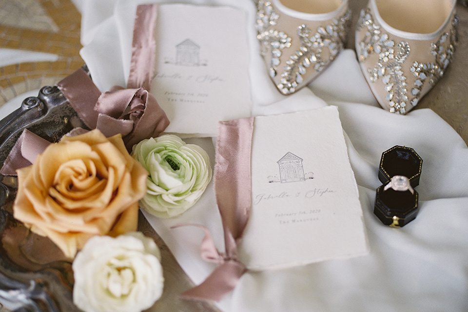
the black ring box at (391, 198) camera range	0.58 m.
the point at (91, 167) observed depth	0.51 m.
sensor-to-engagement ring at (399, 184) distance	0.57 m.
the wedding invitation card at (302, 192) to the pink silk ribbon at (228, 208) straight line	0.08 m.
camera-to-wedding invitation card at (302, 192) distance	0.60 m.
